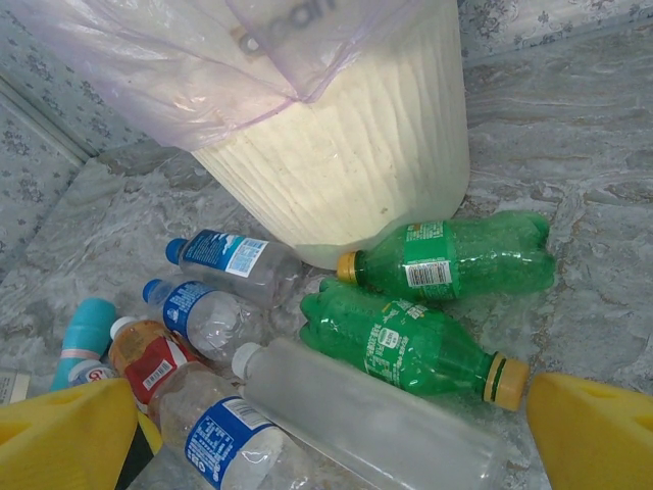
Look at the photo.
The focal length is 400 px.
Drawing a vertical divider line midway between the frosted bottle @ (384, 433) and the white cap @ (246, 351), which side of it is the frosted bottle @ (384, 433) on, right or left?
right
To widen the gap between the white cap @ (246, 351) and the frosted bottle @ (384, 433) by moving only the white cap @ (246, 351), should it be shoved left or right in the image?
left
If the photo were read like a map with north at the top, which of the frosted bottle @ (384, 433) or the white cap @ (246, 351) would be further north?
the white cap
If the picture were mirrored top-to-bottom, would the white cap @ (246, 351) then sit nearer the bottom edge than the frosted bottle @ (384, 433)?
yes
